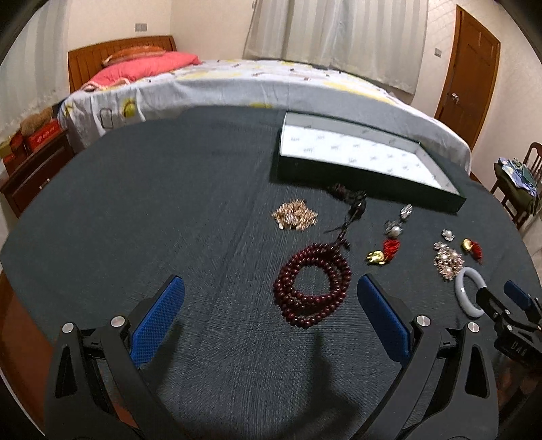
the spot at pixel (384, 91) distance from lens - 134.8 centimetres.
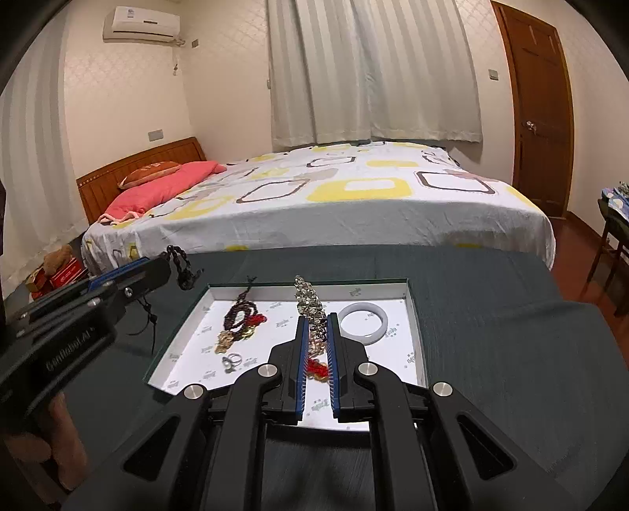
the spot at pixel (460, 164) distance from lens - 154.9 centimetres.
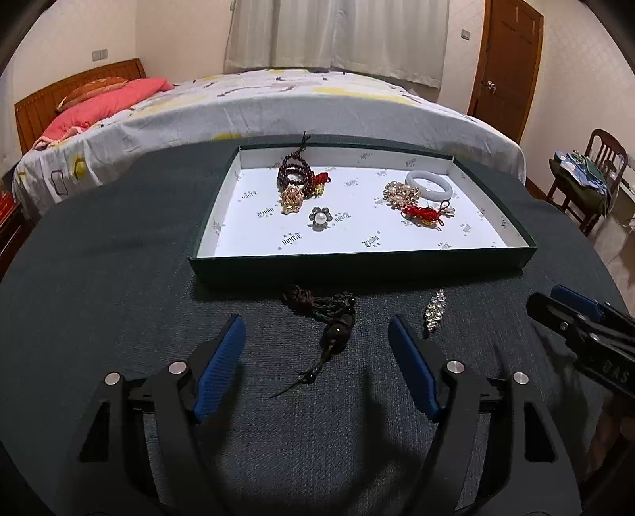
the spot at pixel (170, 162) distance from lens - 36.1 centimetres.
